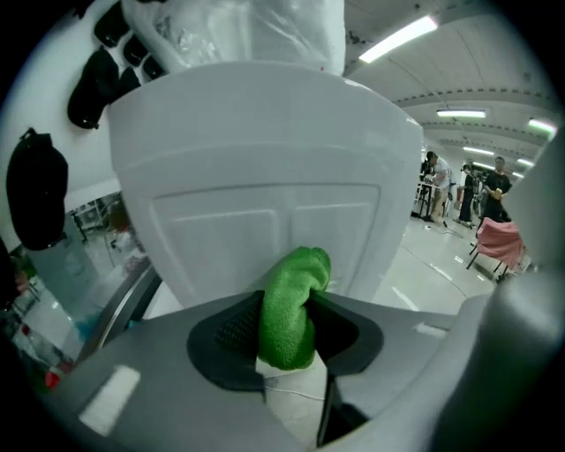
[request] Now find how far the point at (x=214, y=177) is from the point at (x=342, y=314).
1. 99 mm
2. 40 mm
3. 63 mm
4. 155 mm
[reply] 1
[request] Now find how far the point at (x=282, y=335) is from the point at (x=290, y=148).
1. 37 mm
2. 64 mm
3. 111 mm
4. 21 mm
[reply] 3
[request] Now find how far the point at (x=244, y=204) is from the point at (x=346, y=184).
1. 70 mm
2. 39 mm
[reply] 1
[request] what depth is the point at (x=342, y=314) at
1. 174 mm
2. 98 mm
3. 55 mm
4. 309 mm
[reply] 3
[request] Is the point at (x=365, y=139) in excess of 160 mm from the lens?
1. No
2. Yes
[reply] 1
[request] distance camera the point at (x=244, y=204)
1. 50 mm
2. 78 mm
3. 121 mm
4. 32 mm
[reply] 2
